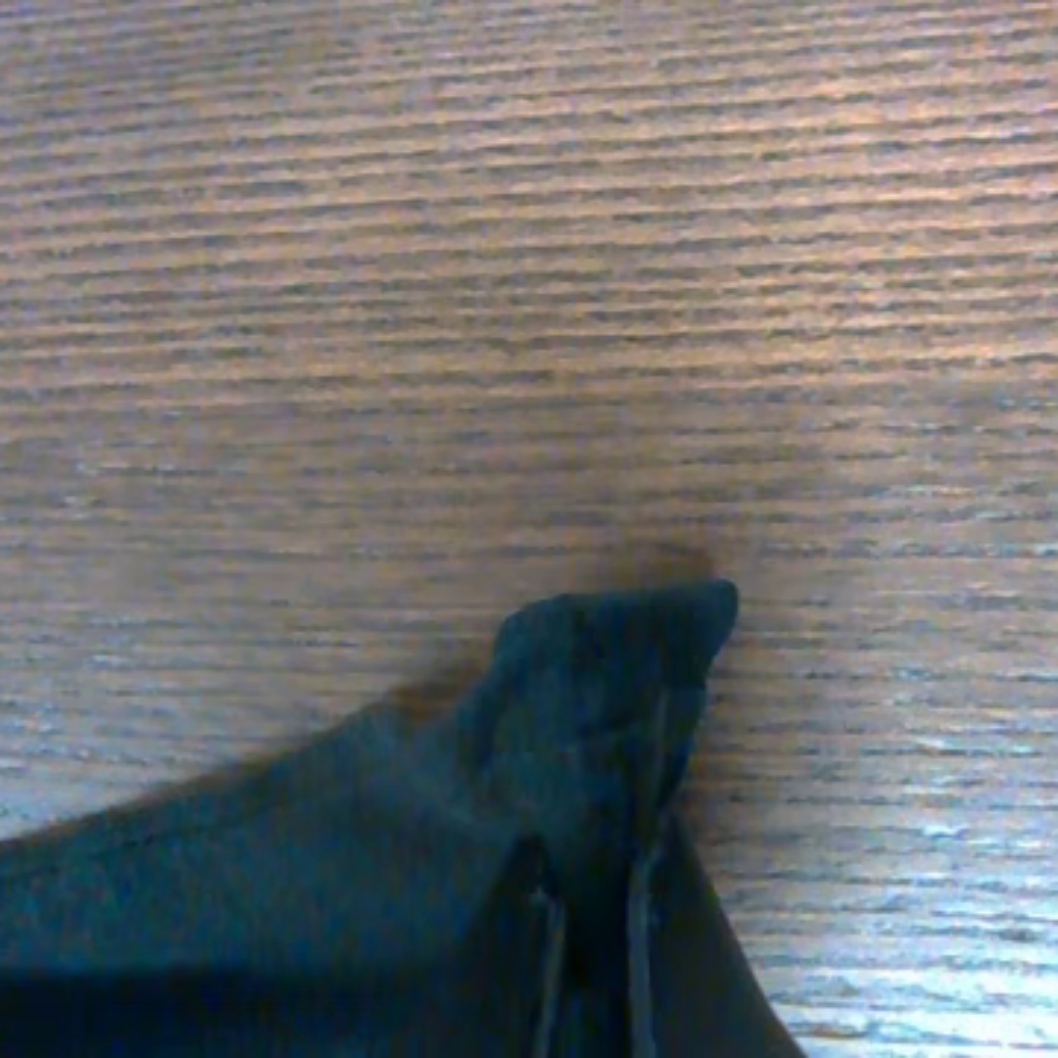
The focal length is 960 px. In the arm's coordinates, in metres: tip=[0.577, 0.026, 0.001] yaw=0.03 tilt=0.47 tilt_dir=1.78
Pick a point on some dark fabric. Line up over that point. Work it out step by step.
Dark fabric: pixel (415, 894)
Spot straight below the gripper: (567, 869)
Gap right in the image ≈ -0.016 m
Gap up in the image ≈ -0.004 m
Image right, in the arm's axes = (cos(yaw), sin(yaw)) = (cos(0.03), sin(0.03)) = (1.000, 0.030)
Image up, in the arm's axes = (-sin(yaw), cos(yaw)) = (-0.030, 1.000)
Move = gap right × image right + gap up × image up = -0.016 × (1.000, 0.030) + (-0.004) × (-0.030, 1.000) = (-0.016, -0.004) m
Goal = tip + move = (0.577, 0.026) + (-0.016, -0.004) = (0.561, 0.022) m
Length of the move = √((-0.016)² + (-0.004)²) = 0.016 m
Lined up to begin with (within 0.02 m)? 0.016 < 0.02, so yes
